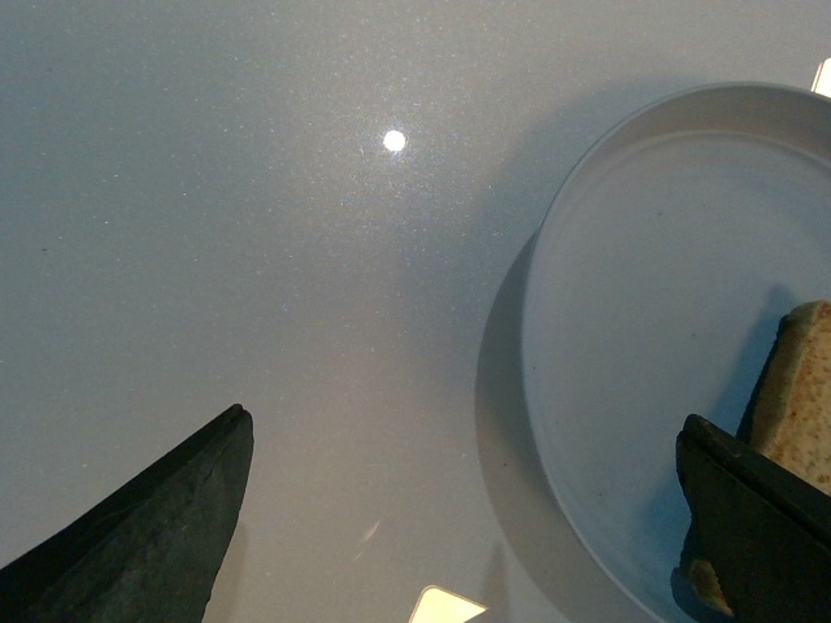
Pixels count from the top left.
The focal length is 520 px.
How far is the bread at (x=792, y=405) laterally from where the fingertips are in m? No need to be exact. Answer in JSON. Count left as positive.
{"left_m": -0.12}
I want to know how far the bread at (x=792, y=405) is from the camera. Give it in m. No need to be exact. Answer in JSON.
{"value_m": 0.18}
